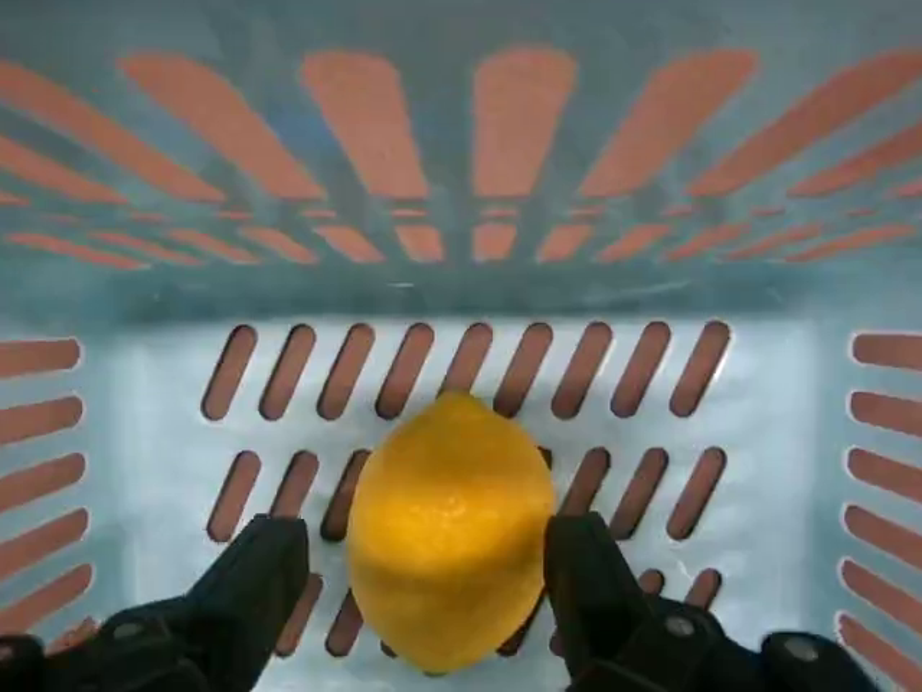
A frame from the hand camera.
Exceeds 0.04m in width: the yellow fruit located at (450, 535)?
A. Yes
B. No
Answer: A. Yes
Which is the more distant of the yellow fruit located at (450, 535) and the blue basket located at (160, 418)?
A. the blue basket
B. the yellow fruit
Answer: A. the blue basket
